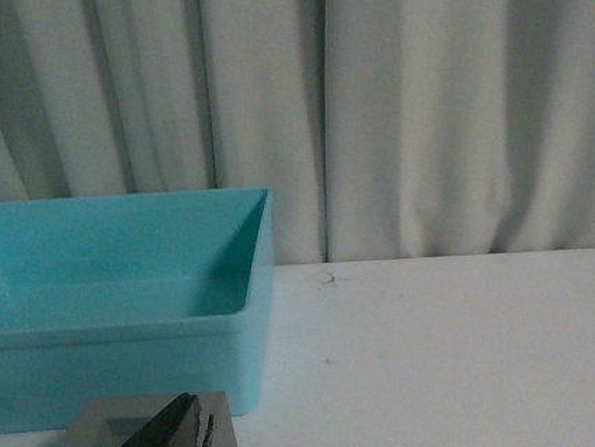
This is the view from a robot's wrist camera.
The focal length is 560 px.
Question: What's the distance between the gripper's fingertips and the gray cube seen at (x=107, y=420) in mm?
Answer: 299 millimetres

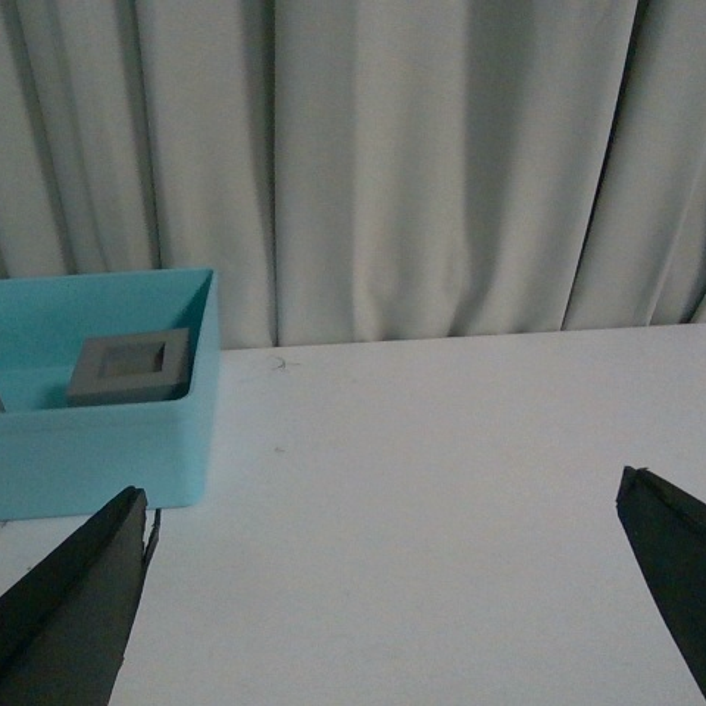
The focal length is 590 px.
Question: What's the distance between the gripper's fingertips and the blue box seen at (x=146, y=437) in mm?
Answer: 319 millimetres

